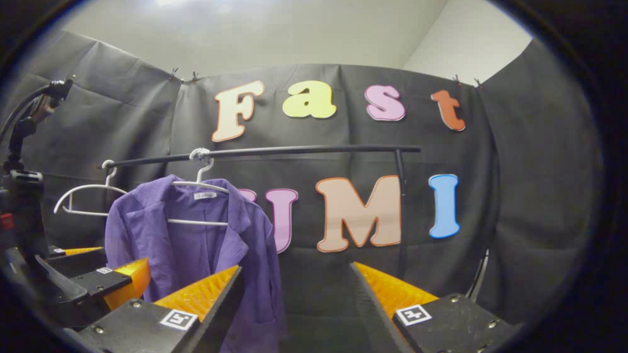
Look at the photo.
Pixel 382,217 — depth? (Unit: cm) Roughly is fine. About 71cm.
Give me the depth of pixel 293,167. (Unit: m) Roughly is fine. About 0.76m.
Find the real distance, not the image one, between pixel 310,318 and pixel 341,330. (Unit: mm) About 161mm.
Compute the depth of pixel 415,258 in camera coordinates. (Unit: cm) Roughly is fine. About 68cm.
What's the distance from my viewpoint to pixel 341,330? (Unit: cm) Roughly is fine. About 61cm.
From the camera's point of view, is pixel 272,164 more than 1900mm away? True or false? False.
